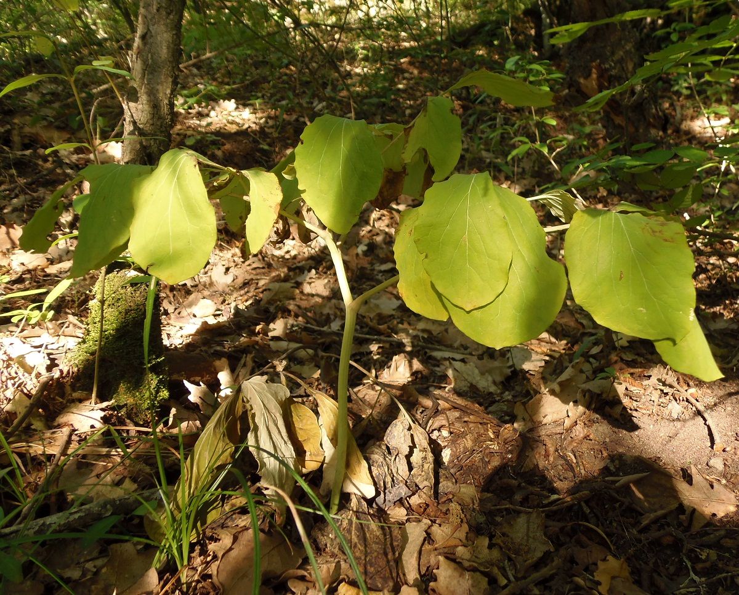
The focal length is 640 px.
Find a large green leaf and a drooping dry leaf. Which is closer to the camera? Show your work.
Large green leaf: pixel (521, 288), depth ~ 44.2 cm
Drooping dry leaf: pixel (211, 448), depth ~ 62.4 cm
Comparison: 44.2 < 62.4
Closer: large green leaf
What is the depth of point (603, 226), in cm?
44.6
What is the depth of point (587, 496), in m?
0.697
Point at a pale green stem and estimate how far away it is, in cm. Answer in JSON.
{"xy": [346, 350], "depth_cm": 59.1}
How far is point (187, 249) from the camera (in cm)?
46.7
